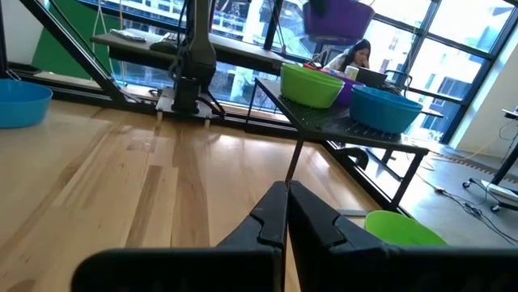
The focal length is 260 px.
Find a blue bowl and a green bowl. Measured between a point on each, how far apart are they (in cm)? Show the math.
Blue bowl: pixel (385, 112), depth: about 41.3 cm
Green bowl: pixel (310, 88), depth: about 44.2 cm
Offset across the image: about 12.2 cm
Depth offset = 44.2 - 41.3 = 2.9 cm
Total distance = sqrt(offset across the image^2 + depth offset^2) = sqrt(12.2^2 + 2.9^2) = 12.5 cm
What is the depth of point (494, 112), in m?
4.38
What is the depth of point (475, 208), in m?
2.85
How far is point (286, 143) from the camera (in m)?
0.66
